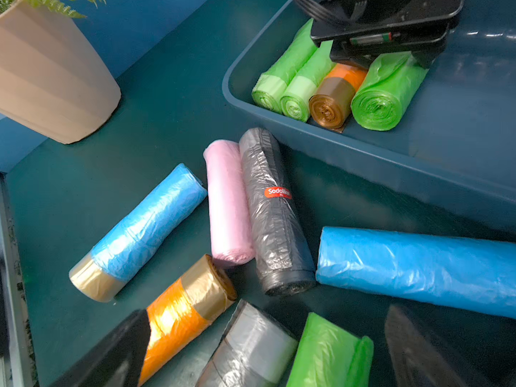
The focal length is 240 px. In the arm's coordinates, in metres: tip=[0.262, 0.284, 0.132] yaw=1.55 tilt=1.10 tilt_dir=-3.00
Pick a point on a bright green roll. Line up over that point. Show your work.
Bright green roll: pixel (330, 371)
Spot straight below the gripper: (302, 348)
Offset right in the picture ≈ 0.017 m
Offset up in the picture ≈ -0.012 m
Picture right, in the arm's axes = (cos(yaw), sin(yaw)) = (cos(1.55), sin(1.55)) = (0.021, 1.000)
Picture up, in the arm's axes = (-sin(yaw), cos(yaw)) = (-1.000, 0.021)
Move = offset right × picture right + offset up × picture up = 0.017 × (0.021, 1.000) + (-0.012) × (-1.000, 0.021) = (0.012, 0.017) m
Goal = tip + move = (0.262, 0.284) + (0.012, 0.017) = (0.274, 0.301) m
Length of the move = √(0.012² + 0.017²) = 0.021 m
Lined up to begin with (within 0.02 m)? 0.021 ≥ 0.02, so no
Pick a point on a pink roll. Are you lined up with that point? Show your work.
Pink roll: pixel (230, 216)
Spot straight below the gripper: (302, 348)
Offset right in the picture ≈ -0.058 m
Offset up in the picture ≈ 0.102 m
Picture right, in the arm's axes = (cos(yaw), sin(yaw)) = (cos(1.55), sin(1.55)) = (0.021, 1.000)
Picture up, in the arm's axes = (-sin(yaw), cos(yaw)) = (-1.000, 0.021)
Move = offset right × picture right + offset up × picture up = -0.058 × (0.021, 1.000) + 0.102 × (-1.000, 0.021) = (-0.103, -0.056) m
Goal = tip + move = (0.262, 0.284) + (-0.103, -0.056) = (0.159, 0.228) m
Length of the move = √((-0.103)² + (-0.056)²) = 0.117 m
Lined up (within 0.02 m)? 0.117 ≥ 0.02, so no
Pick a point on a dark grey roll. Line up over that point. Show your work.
Dark grey roll: pixel (283, 252)
Spot straight below the gripper: (302, 348)
Offset right in the picture ≈ -0.006 m
Offset up in the picture ≈ 0.059 m
Picture right, in the arm's axes = (cos(yaw), sin(yaw)) = (cos(1.55), sin(1.55)) = (0.021, 1.000)
Picture up, in the arm's axes = (-sin(yaw), cos(yaw)) = (-1.000, 0.021)
Move = offset right × picture right + offset up × picture up = -0.006 × (0.021, 1.000) + 0.059 × (-1.000, 0.021) = (-0.059, -0.005) m
Goal = tip + move = (0.262, 0.284) + (-0.059, -0.005) = (0.203, 0.279) m
Length of the move = √((-0.059)² + (-0.005)²) = 0.059 m
Lined up to begin with (within 0.02 m)? 0.059 ≥ 0.02, so no
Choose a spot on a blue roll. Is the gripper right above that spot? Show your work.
Blue roll: pixel (477, 275)
Spot straight below the gripper: (302, 348)
Offset right in the picture ≈ 0.111 m
Offset up in the picture ≈ 0.033 m
Picture right, in the arm's axes = (cos(yaw), sin(yaw)) = (cos(1.55), sin(1.55)) = (0.021, 1.000)
Picture up, in the arm's axes = (-sin(yaw), cos(yaw)) = (-1.000, 0.021)
Move = offset right × picture right + offset up × picture up = 0.111 × (0.021, 1.000) + 0.033 × (-1.000, 0.021) = (-0.031, 0.112) m
Goal = tip + move = (0.262, 0.284) + (-0.031, 0.112) = (0.231, 0.396) m
Length of the move = √((-0.031)² + 0.112²) = 0.116 m
Lined up (within 0.02 m)? 0.116 ≥ 0.02, so no
